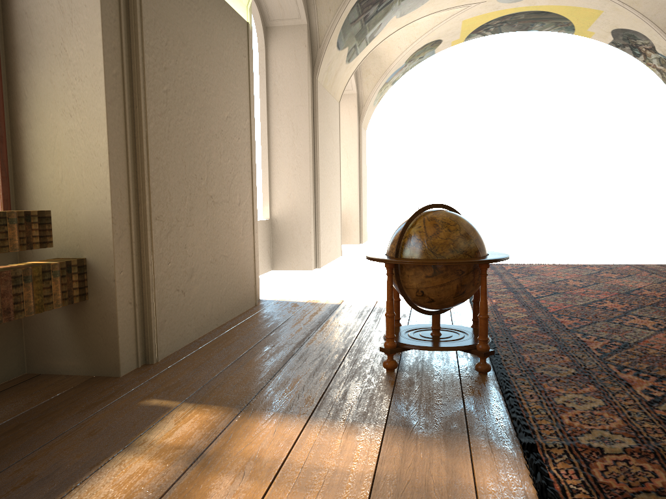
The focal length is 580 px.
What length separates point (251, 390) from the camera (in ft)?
14.9

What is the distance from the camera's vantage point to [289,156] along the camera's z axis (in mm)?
12501

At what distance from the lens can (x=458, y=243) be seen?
4.83 metres

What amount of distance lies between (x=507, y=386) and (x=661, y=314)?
380cm

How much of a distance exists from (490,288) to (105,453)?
7324mm

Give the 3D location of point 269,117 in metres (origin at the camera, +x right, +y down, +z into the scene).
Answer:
(-1.37, -3.12, 12.49)

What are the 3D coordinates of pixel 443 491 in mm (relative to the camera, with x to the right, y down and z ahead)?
(559, 1164, 2908)

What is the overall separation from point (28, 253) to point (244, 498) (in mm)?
3293

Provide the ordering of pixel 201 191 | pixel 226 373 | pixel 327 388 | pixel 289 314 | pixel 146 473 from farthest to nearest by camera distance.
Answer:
pixel 289 314
pixel 201 191
pixel 226 373
pixel 327 388
pixel 146 473

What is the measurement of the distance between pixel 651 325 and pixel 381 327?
3.04 metres

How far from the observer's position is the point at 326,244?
45.7ft

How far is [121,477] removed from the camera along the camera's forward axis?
3.11m

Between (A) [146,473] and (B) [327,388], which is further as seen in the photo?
(B) [327,388]

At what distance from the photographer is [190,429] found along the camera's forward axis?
3768 mm

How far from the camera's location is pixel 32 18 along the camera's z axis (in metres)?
4.76

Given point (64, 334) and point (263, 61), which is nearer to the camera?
point (64, 334)

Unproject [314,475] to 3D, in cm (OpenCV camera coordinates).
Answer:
(-10, 116, 311)

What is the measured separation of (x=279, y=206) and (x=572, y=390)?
909 centimetres

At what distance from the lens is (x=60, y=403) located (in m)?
4.30

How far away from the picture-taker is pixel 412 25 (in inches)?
699

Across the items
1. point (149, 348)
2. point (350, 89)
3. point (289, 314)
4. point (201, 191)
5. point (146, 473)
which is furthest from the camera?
point (350, 89)

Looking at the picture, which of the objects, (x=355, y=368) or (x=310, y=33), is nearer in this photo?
(x=355, y=368)

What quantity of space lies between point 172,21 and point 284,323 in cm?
358
